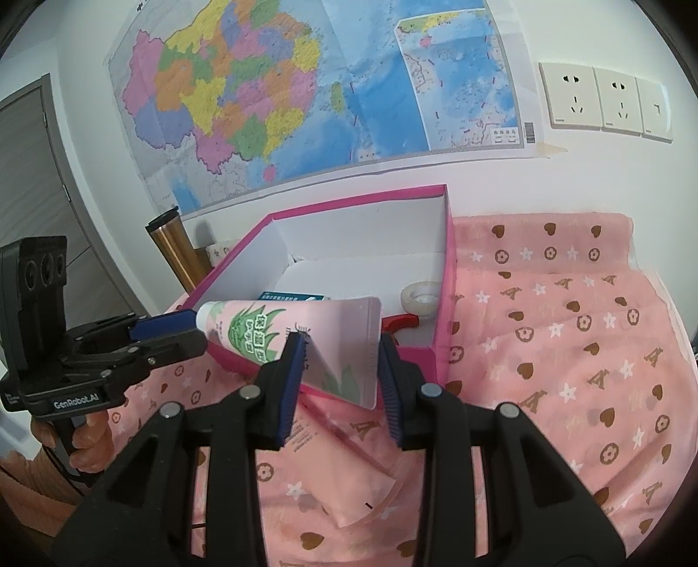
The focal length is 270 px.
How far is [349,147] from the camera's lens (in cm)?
36.1

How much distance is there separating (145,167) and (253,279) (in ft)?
1.85

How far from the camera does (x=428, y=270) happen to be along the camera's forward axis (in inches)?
13.81

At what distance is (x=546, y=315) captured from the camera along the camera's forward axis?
22.8cm

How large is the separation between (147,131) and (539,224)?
856 millimetres

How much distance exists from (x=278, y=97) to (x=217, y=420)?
1.406 feet

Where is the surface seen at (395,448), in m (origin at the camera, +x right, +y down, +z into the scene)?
(0.048, 0.147, 0.187)

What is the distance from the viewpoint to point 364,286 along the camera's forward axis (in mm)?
372

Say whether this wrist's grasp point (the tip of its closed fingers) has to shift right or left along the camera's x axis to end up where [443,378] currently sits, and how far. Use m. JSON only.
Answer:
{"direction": "right", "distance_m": 0.088}

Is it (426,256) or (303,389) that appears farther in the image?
(426,256)

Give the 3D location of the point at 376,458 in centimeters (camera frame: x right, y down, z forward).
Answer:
(3.2, 15.5, 18.5)

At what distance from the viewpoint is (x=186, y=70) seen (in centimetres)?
35.6

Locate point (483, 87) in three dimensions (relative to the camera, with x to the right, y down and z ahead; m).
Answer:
(0.176, -0.227, 0.233)

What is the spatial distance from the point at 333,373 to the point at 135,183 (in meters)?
0.92

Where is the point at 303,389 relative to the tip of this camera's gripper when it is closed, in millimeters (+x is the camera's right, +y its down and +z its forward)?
(-37, 85, 131)

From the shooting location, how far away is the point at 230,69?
335 mm

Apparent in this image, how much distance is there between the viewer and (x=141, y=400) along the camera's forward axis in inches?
12.19

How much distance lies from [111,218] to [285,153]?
114.1 centimetres

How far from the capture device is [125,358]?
4.26 inches

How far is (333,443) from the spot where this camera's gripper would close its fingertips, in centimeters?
12.3

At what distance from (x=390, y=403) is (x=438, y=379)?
0.10 m

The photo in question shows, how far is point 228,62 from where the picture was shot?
0.33 meters

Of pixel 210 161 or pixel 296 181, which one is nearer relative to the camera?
pixel 296 181

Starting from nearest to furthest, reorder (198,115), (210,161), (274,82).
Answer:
(274,82) → (198,115) → (210,161)

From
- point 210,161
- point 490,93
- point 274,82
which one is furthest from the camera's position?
point 210,161

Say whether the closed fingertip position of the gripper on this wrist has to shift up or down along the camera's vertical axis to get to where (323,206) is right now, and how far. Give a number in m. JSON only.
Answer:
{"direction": "up", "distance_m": 0.136}

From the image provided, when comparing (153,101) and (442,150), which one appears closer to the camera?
(442,150)
